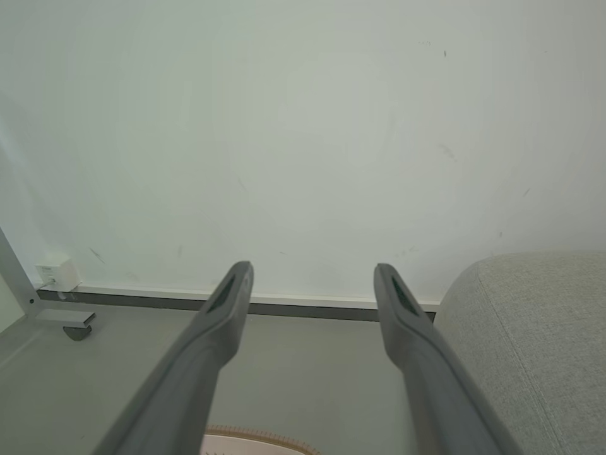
How far away from the viewer does point (221, 100) sit?
63.2 cm

Of point (514, 395) and point (132, 340), which lies nearer to the camera?
point (514, 395)

Work out how much farther point (120, 218) lies from the camera than point (290, 115) does.
19.5 cm

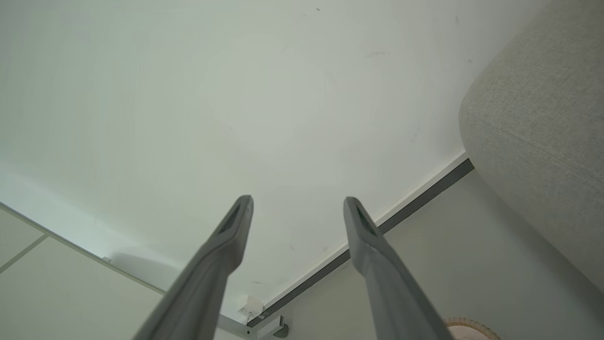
How far away from the viewer does point (340, 42) sit?
51.4 cm

Of point (543, 115) and point (383, 265), which lies nearer to the camera?
point (383, 265)

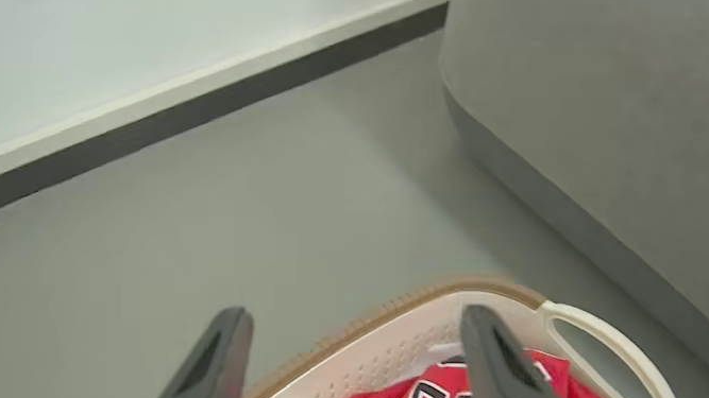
How far away from the viewer does point (10, 340) sit?
46.5 cm

Of point (175, 78) and point (690, 127), which lies nearer to the camera?
point (690, 127)

